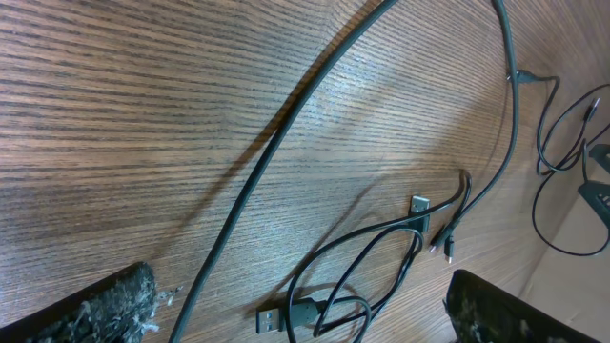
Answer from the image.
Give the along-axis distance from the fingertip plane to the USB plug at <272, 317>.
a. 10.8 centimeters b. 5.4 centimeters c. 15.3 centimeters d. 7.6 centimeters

b.

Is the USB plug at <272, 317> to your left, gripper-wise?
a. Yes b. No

a.

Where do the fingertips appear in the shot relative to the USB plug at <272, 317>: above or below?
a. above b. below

a.

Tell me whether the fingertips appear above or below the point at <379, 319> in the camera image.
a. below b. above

b.

